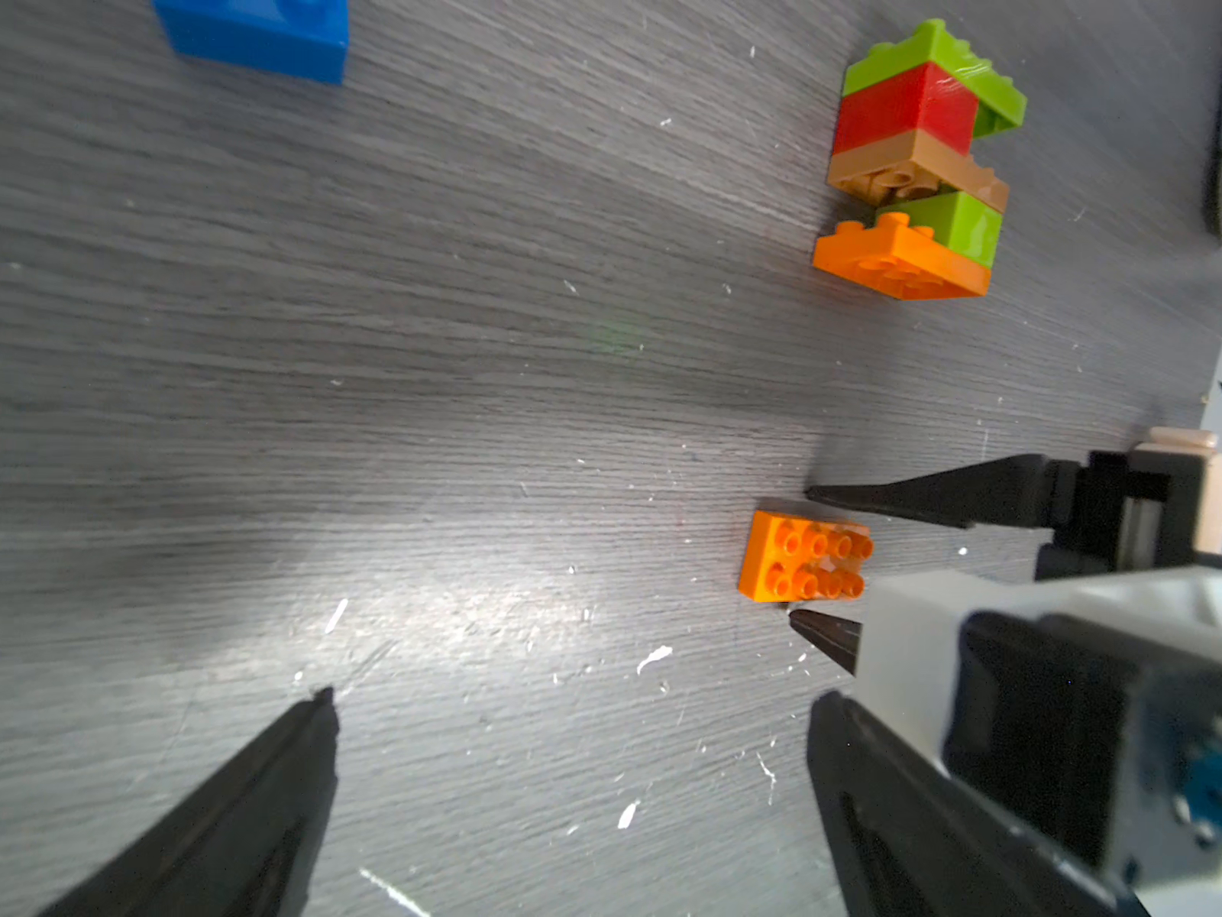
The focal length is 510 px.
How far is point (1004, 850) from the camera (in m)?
0.06
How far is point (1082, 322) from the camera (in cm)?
31.2
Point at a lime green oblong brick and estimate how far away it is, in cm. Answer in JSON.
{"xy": [935, 46], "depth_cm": 16.3}
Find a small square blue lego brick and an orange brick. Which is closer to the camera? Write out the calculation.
Small square blue lego brick: pixel (289, 36), depth ≈ 9.7 cm
Orange brick: pixel (890, 256), depth ≈ 17.7 cm
Depths: 9.7 < 17.7
Closer: small square blue lego brick
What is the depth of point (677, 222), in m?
0.16
